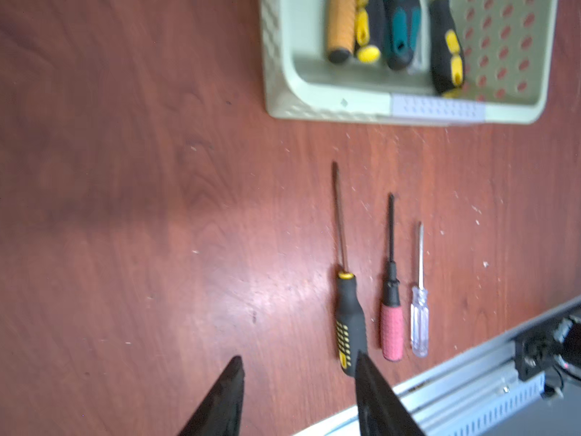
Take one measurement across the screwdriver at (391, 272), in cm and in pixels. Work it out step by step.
Physical span ≈ 16.1 cm
Endpoints: (391, 194), (391, 360)
Span in pixels = 360 − 194 = 166 px
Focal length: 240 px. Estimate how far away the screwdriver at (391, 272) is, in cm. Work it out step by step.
Distance = focal length × physical span ÷ span in pixels = 240 × 16.1 ÷ 166 = 23.3 cm
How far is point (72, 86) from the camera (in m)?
0.159
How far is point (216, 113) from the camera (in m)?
0.190
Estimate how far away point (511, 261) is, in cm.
33.1
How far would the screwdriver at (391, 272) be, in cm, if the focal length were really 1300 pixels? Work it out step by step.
Distance = focal length × physical span ÷ span in pixels = 1300 × 16.1 ÷ 166 = 126.1 cm
